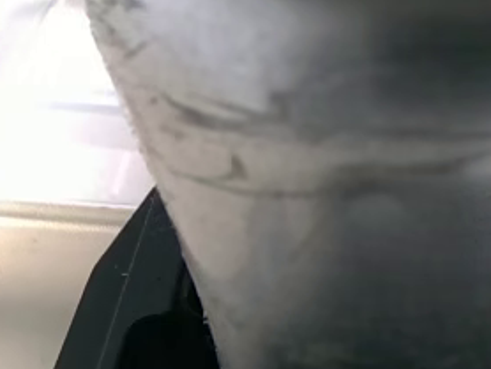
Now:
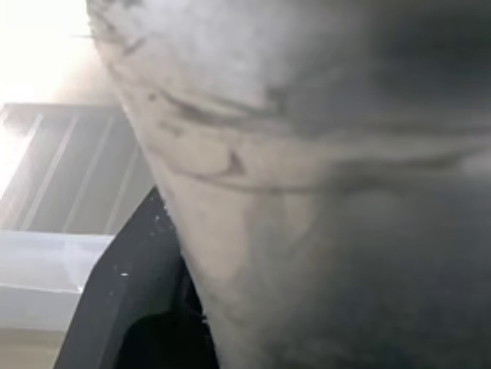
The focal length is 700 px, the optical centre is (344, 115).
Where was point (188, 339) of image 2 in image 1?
on the gripper
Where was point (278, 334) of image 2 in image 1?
on the gripper
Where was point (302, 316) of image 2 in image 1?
on the gripper
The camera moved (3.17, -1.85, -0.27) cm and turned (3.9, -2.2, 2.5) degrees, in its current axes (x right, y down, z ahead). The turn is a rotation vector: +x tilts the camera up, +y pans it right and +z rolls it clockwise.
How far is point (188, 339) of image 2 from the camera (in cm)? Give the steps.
Match in image 1: it moves with the camera, so can't triangulate
Depth ≈ 8.0 cm
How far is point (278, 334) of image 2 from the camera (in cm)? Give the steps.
Match in image 1: it moves with the camera, so can't triangulate
Depth ≈ 6.7 cm
